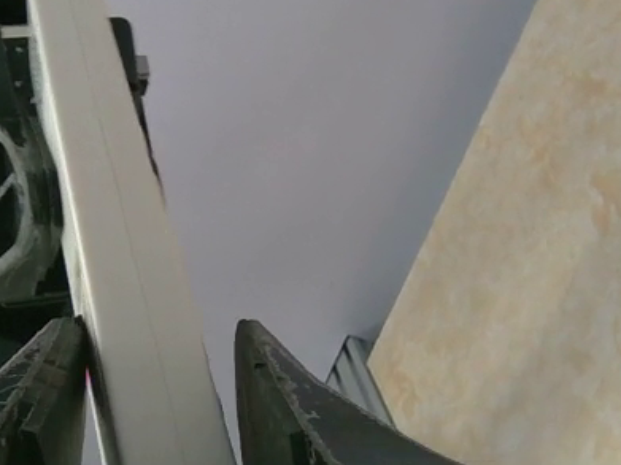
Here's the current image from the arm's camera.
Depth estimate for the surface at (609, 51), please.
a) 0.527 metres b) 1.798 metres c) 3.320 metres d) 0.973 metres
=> a) 0.527 metres
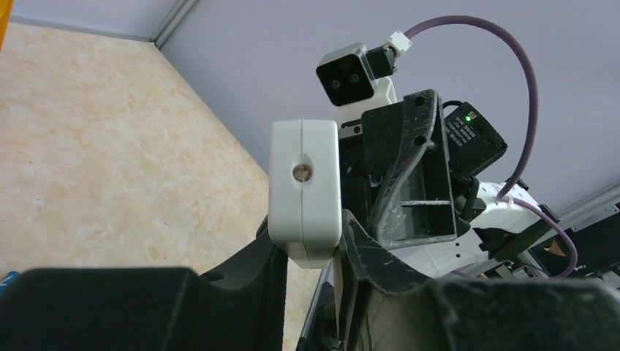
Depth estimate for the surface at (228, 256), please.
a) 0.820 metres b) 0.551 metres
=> b) 0.551 metres
